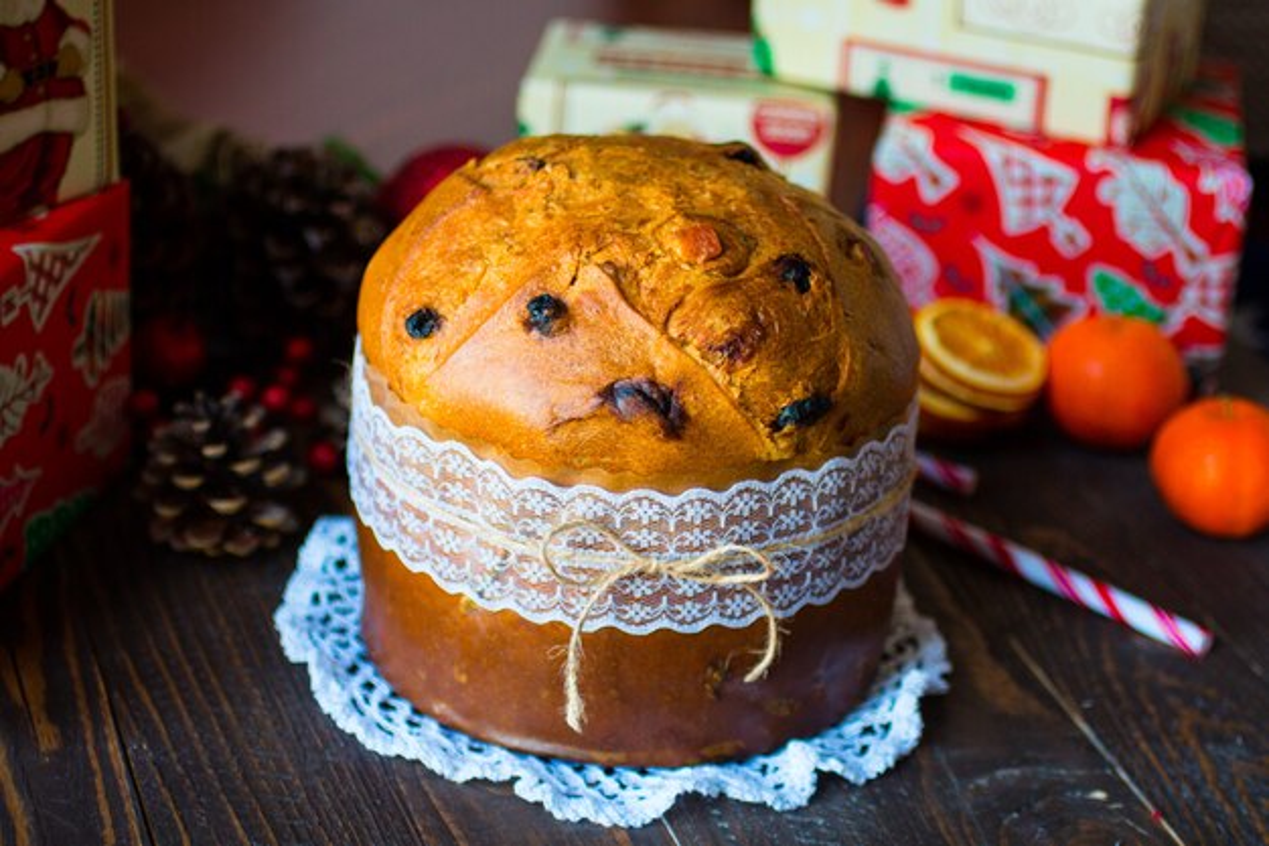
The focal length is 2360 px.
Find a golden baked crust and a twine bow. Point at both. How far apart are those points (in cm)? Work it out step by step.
Golden baked crust: at (639, 315), depth: about 69.7 cm
Twine bow: at (657, 569), depth: about 69.8 cm
Difference across the image: about 7.5 cm
Depth difference = 69.8 - 69.7 = 0.1 cm
Total distance = sqrt(difference across the image^2 + depth difference^2) = sqrt(7.5^2 + 0.1^2) = 7.5 cm
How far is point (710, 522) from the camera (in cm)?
69.8
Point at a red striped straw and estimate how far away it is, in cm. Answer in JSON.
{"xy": [1065, 581], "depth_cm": 84.5}
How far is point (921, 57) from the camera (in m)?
0.968
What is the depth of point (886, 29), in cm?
97.0
